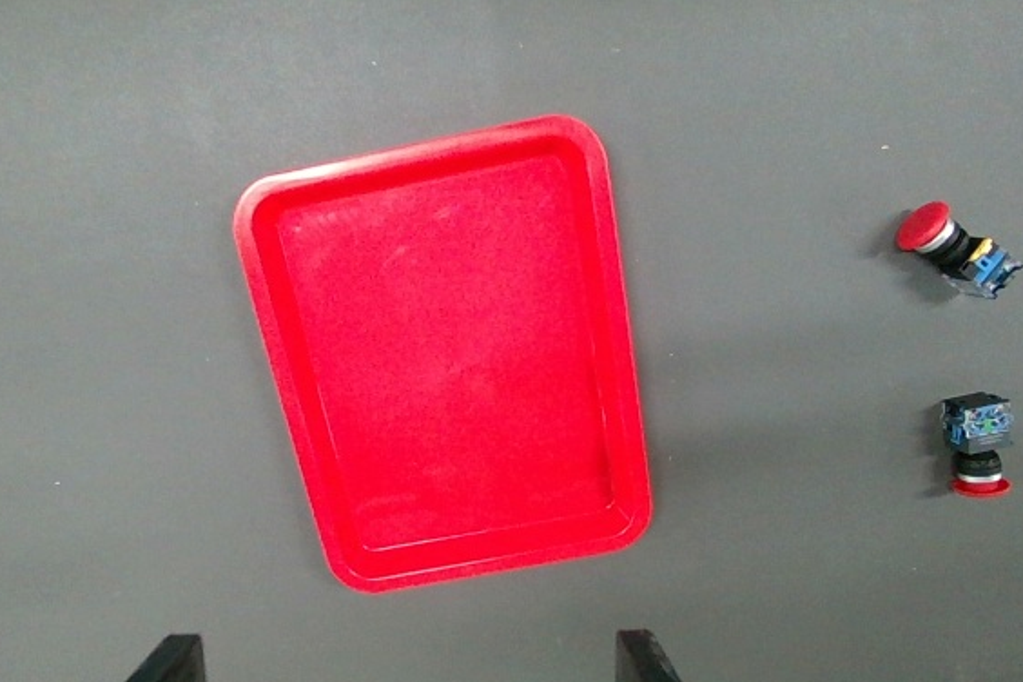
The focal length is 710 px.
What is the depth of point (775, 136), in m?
0.50
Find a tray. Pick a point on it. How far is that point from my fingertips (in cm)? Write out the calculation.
Where the fingertips would meet: pixel (413, 678), depth ≈ 16.4 cm
Tray: pixel (438, 287), depth ≈ 53.2 cm
Forward = object depth − fingertip depth = 53.2 − 16.4 = 36.8 cm
Right of the fingertips ≈ -0.4 cm
Down from the fingertips ≈ -15.6 cm
Total distance = √(forward² + right² + down²) = √(36.8² + (-0.4)² + (-15.6)²) = 40.0 cm
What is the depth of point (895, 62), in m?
0.49
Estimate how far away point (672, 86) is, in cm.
49.2
